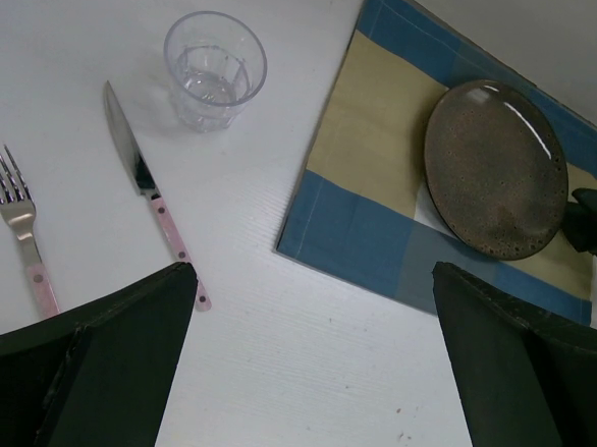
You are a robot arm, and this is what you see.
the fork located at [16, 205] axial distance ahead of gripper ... 14.2cm.
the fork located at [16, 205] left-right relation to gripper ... Left.
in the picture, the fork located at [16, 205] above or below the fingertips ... Above.
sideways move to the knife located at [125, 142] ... Left: 18.4cm.
